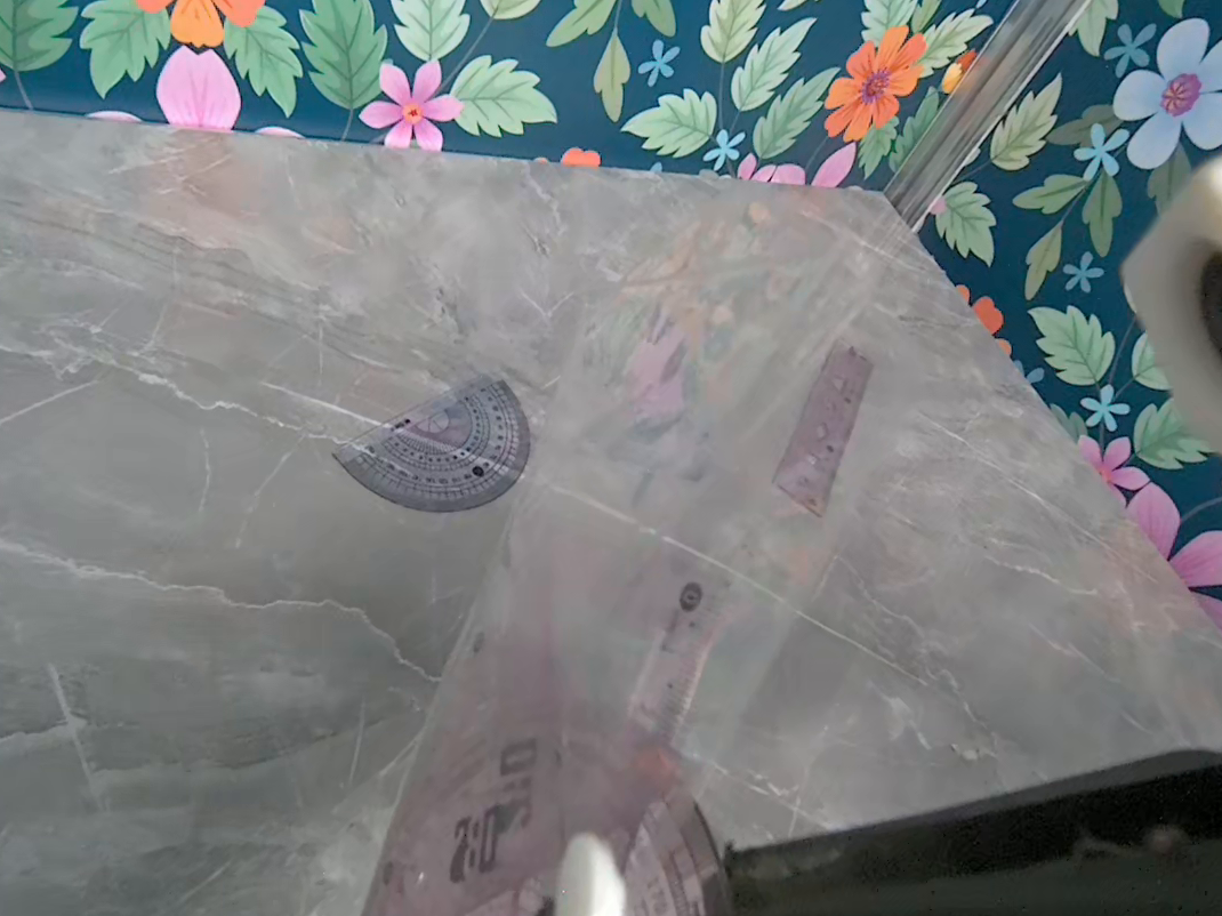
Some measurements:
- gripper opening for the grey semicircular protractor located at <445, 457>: 54 mm
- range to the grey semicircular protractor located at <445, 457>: 357 mm
